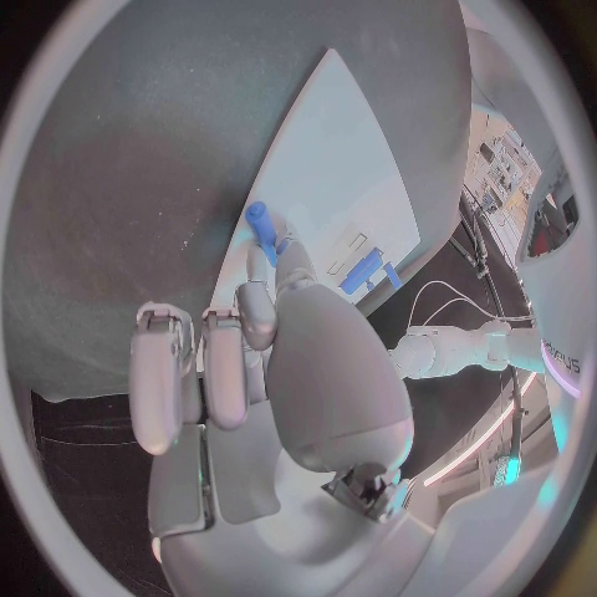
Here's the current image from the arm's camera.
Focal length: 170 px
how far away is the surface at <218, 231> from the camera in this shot about 0.112 m
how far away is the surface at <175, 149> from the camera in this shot about 0.060 m
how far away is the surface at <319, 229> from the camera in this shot about 0.150 m
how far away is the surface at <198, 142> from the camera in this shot about 0.063 m
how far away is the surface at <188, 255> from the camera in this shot about 0.113 m
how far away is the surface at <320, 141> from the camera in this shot about 0.087 m
